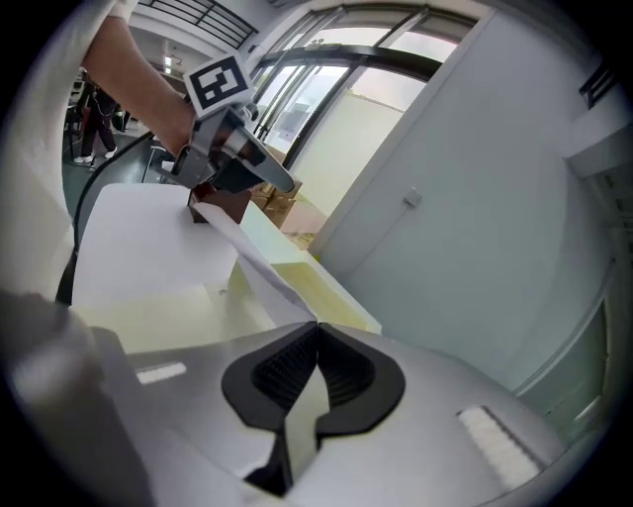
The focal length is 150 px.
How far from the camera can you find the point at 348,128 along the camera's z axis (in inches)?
47.37

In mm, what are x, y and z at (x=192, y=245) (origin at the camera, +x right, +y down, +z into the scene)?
(-289, -12, 284)

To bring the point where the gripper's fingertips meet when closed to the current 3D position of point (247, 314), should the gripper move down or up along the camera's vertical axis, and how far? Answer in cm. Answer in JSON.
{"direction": "down", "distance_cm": 6.5}

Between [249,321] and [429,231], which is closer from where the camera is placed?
[249,321]

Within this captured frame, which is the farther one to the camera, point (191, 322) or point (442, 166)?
point (442, 166)

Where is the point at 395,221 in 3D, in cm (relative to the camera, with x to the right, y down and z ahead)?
(47.4, -17.9, 85.0)

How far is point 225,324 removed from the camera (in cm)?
20.9

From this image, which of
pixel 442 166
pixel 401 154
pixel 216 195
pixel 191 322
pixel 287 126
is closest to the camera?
pixel 191 322

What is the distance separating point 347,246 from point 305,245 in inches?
27.22

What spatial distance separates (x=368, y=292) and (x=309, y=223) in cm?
91.1

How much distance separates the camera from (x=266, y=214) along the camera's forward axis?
1.193 m

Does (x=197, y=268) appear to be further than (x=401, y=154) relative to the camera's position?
No

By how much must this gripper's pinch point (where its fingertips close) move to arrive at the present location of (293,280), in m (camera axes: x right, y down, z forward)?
(-0.059, 0.028, 0.284)

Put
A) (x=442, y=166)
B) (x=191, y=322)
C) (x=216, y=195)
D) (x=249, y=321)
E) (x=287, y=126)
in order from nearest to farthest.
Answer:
(x=191, y=322)
(x=249, y=321)
(x=216, y=195)
(x=442, y=166)
(x=287, y=126)

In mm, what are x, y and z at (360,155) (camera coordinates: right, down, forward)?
(382, -848, 1184)

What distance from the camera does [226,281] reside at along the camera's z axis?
27.4cm

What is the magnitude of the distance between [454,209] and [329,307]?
0.895m

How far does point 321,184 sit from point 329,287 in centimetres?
127.6

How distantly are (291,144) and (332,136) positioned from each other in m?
0.537

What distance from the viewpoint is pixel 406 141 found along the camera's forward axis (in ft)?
2.421

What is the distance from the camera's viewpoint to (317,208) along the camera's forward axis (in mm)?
1461

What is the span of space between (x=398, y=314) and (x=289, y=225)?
136.8cm

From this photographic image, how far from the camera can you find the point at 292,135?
1.521m

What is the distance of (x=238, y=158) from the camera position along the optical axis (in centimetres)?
15.1

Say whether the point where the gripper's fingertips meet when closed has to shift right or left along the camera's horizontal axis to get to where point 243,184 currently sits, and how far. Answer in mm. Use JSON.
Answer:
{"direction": "left", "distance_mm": 105}

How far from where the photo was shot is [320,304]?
38.8cm

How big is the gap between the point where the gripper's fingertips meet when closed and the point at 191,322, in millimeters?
207
